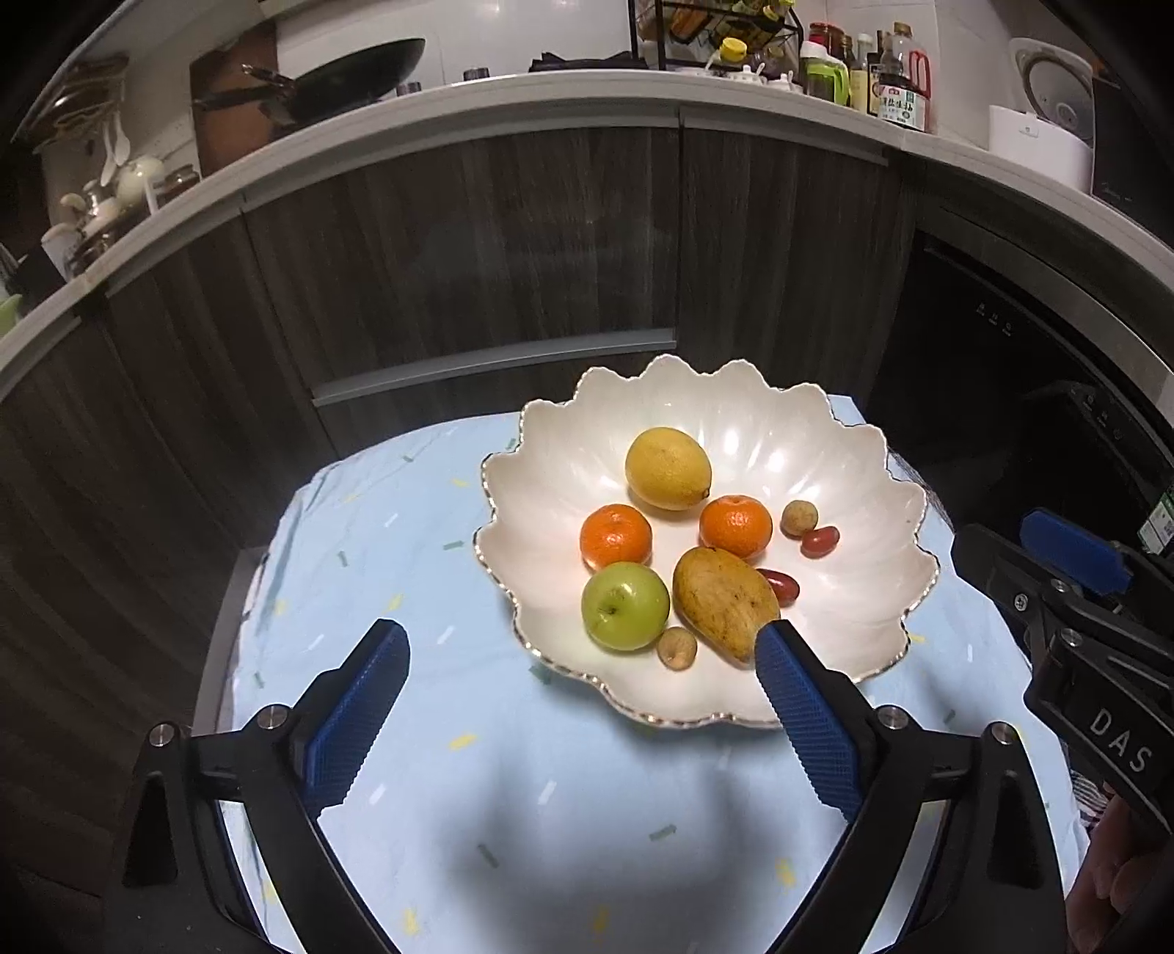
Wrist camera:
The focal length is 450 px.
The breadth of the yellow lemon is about 2.3 inches.
